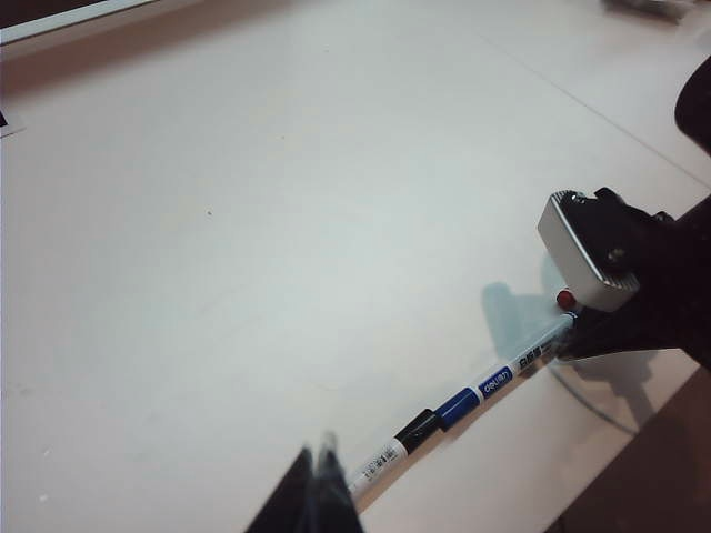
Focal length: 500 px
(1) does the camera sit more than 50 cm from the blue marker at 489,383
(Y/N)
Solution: N.
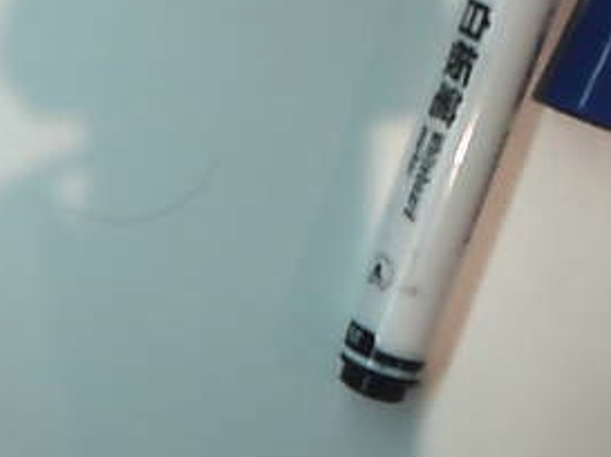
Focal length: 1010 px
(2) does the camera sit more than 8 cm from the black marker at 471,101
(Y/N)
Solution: Y.
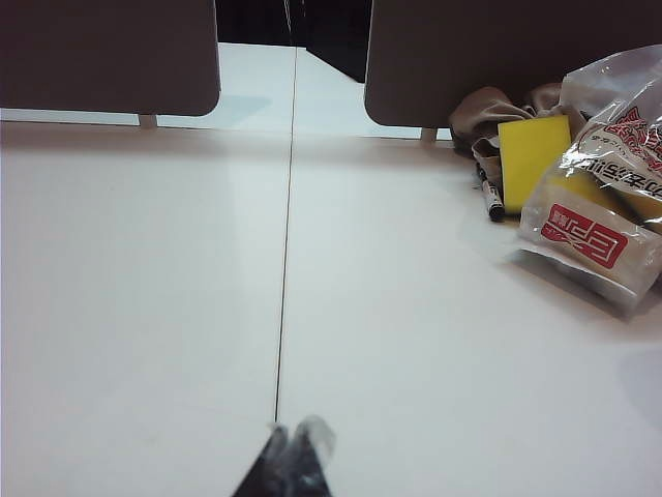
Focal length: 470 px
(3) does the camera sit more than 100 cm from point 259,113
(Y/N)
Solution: N.
